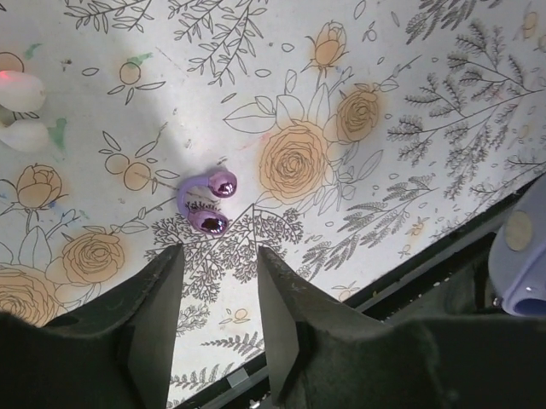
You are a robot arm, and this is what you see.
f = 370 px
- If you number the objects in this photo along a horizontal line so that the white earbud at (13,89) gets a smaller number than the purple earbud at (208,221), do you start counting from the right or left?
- Left
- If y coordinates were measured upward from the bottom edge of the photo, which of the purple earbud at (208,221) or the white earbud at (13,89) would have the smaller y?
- The purple earbud
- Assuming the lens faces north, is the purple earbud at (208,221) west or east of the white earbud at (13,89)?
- East
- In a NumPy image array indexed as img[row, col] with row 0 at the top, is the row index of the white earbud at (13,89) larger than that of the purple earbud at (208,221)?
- No
